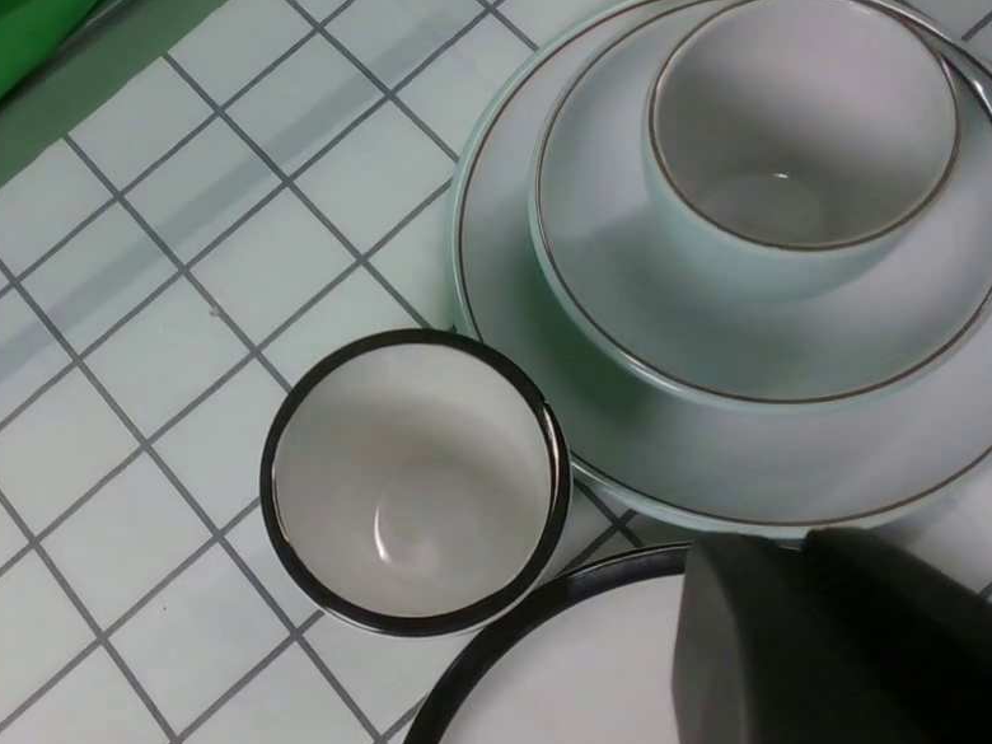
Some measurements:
**i need the depth for the plate @ (785, 473)**
0.327 meters

**Grasp planning: width of the cup @ (412, 448)?**
0.075 meters

